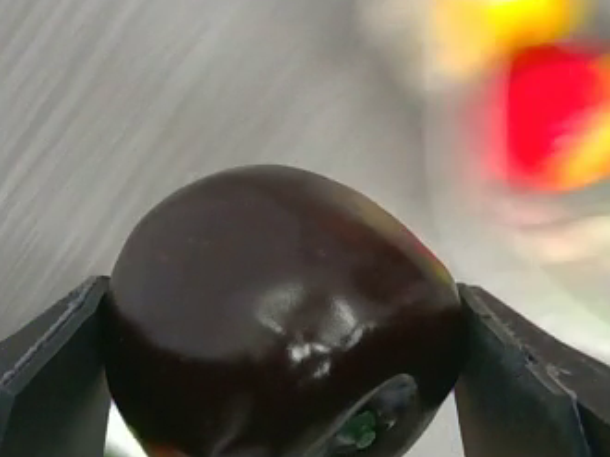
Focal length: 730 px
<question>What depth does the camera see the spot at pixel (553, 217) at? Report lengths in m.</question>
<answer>0.439 metres</answer>
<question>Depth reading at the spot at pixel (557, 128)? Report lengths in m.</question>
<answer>0.333 metres</answer>
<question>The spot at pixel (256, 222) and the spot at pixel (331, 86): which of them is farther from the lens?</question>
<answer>The spot at pixel (331, 86)</answer>
